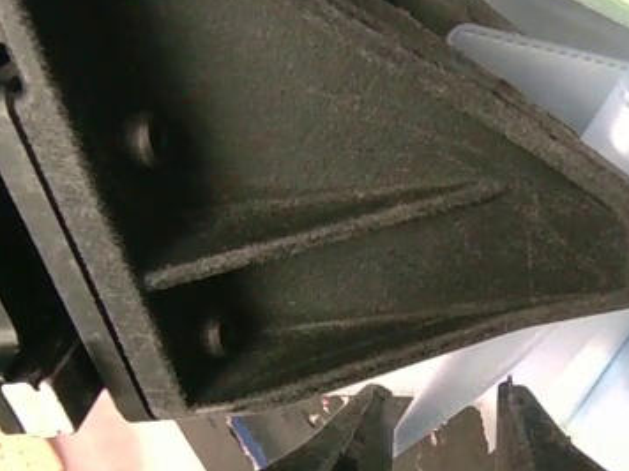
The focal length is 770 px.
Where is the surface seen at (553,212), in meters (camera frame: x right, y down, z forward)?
(0.034, -0.003, 0.105)

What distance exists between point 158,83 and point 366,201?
2.9 centimetres

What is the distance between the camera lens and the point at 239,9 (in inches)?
3.75

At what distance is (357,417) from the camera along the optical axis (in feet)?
0.395

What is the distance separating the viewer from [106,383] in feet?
0.369

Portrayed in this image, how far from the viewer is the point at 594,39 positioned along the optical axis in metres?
0.144

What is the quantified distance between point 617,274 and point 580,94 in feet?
0.092

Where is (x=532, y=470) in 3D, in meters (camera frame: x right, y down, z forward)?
(0.027, 0.029, 0.089)

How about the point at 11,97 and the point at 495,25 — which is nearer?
the point at 11,97

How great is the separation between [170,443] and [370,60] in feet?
1.318

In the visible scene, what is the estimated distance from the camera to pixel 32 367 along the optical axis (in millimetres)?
106

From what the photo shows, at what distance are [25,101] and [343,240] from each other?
0.138 ft

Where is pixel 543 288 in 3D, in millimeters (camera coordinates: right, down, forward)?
(34, 8, 110)

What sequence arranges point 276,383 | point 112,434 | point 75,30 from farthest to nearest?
1. point 112,434
2. point 276,383
3. point 75,30

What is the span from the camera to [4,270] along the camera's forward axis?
0.344 feet

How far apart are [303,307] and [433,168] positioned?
0.030 m

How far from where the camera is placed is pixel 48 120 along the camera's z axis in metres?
0.093

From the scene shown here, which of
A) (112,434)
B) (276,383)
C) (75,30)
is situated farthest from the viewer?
(112,434)

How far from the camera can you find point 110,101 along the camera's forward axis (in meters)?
0.098

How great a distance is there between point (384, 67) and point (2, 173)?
1.80 inches

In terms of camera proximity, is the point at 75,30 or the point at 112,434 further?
the point at 112,434

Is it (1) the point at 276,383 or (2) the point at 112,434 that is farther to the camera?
(2) the point at 112,434

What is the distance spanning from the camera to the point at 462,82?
0.097m
